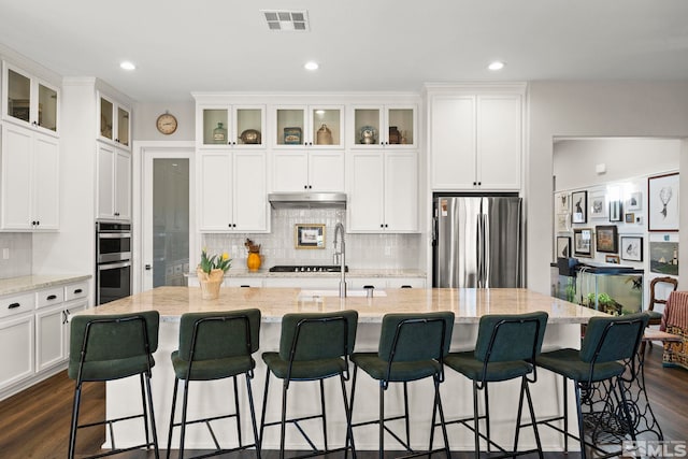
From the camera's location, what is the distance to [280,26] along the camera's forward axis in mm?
3400

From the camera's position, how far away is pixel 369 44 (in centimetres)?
373

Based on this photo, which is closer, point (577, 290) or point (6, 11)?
point (6, 11)

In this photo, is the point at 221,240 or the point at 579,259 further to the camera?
the point at 579,259

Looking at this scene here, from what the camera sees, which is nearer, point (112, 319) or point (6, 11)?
point (112, 319)

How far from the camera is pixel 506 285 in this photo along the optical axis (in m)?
4.55

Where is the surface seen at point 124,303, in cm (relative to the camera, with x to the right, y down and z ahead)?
(-133, 45, 281)

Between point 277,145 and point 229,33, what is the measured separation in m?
1.65

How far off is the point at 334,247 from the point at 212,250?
151cm

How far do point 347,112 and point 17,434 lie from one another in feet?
13.0

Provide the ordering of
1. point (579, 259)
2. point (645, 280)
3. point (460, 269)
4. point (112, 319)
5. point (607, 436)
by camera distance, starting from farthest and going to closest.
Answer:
1. point (579, 259)
2. point (645, 280)
3. point (460, 269)
4. point (607, 436)
5. point (112, 319)

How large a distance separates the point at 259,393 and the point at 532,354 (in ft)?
5.12

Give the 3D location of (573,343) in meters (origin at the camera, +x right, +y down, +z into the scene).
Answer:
(1.41, 0.70, 2.84)

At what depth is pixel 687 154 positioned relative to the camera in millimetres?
4754

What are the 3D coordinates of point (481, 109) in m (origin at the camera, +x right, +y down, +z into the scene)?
(1.38, -1.22, 4.68)

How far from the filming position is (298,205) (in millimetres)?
5188

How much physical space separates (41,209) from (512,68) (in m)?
4.53

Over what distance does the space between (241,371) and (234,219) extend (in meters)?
2.97

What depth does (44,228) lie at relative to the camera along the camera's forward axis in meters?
4.34

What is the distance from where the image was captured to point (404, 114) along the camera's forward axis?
16.8 ft

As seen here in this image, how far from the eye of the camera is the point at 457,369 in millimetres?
2412

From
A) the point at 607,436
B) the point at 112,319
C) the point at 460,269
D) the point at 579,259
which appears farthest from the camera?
the point at 579,259

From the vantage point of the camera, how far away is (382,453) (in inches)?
88.3
